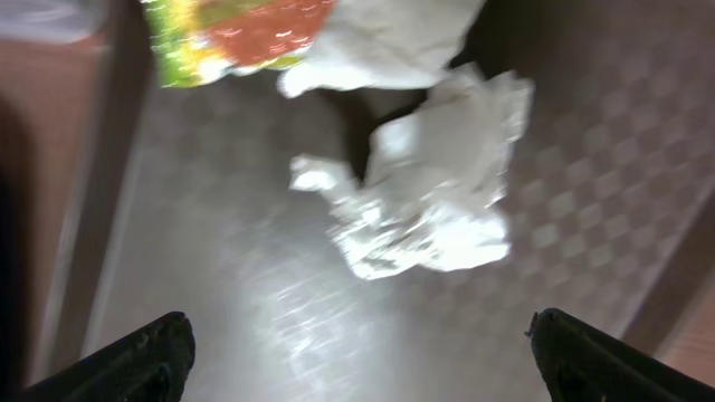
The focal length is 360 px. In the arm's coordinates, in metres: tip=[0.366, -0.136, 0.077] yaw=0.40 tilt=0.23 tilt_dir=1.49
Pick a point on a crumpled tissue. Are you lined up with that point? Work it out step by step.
Crumpled tissue: pixel (430, 195)
Going straight down, the gripper lands at: (340, 227)
Gap right in the picture ≈ 0.031 m
Gap up in the picture ≈ 0.026 m
Picture right, in the arm's axes = (cos(yaw), sin(yaw)) = (cos(0.40), sin(0.40)) = (0.921, 0.389)
Picture up, in the arm's axes = (-sin(yaw), cos(yaw)) = (-0.389, 0.921)
Move = gap right × picture right + gap up × picture up = 0.031 × (0.921, 0.389) + 0.026 × (-0.389, 0.921) = (0.018, 0.036) m
Goal = tip + move = (0.366, -0.136) + (0.018, 0.036) = (0.384, -0.100) m
Distance to move = √(0.018² + 0.036²) = 0.040 m
Lined up (within 0.02 m)? 0.040 ≥ 0.02, so no
